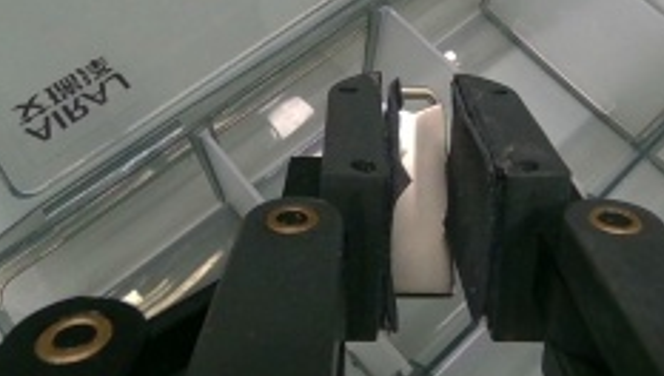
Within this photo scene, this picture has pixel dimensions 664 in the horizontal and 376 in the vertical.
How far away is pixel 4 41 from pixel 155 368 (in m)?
0.143

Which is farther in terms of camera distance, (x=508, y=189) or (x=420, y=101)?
(x=420, y=101)

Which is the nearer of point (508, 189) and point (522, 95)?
point (508, 189)

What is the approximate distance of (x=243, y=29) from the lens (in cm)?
17.8

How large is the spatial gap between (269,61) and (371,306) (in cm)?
6.9

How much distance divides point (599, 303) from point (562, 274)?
0.011m

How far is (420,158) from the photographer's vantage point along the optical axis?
0.318 feet

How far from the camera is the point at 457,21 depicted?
0.596ft

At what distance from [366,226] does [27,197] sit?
9.5cm

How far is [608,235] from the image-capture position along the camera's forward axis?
68 mm

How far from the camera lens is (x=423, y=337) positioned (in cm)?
14.7

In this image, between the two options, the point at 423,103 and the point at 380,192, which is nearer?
the point at 380,192

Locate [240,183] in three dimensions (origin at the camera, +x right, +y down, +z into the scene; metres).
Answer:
(-0.017, -0.001, 0.120)

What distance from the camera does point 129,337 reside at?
0.064 meters

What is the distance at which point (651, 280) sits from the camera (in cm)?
6.1

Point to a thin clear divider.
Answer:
(406, 52)

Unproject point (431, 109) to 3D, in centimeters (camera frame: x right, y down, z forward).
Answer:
(1.6, -1.3, 9.8)

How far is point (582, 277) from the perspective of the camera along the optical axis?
0.218 feet
